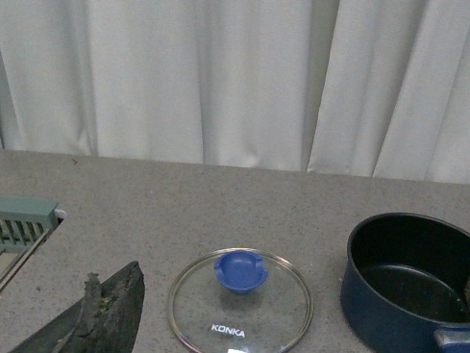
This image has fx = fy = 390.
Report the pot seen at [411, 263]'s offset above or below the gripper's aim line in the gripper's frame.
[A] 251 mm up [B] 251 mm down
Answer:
B
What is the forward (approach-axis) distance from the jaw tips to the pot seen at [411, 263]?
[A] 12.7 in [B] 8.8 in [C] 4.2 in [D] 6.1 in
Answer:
A
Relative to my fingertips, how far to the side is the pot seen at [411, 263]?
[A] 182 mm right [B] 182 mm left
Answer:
A
